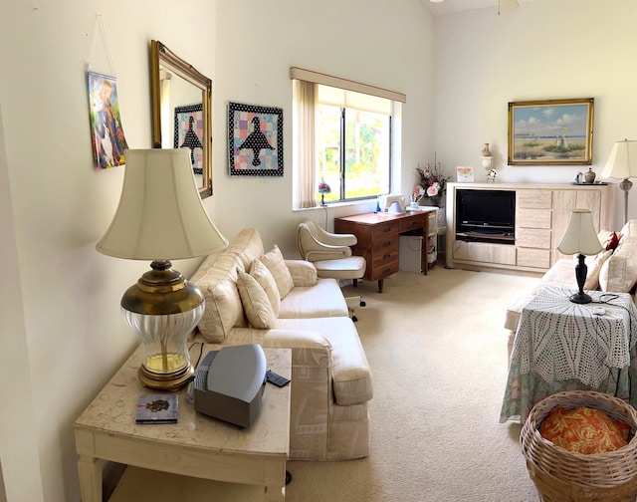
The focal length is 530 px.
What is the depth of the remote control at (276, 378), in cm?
191.9
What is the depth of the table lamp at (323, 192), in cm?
518.4
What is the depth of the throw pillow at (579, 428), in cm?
215.0
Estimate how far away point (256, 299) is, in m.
2.682
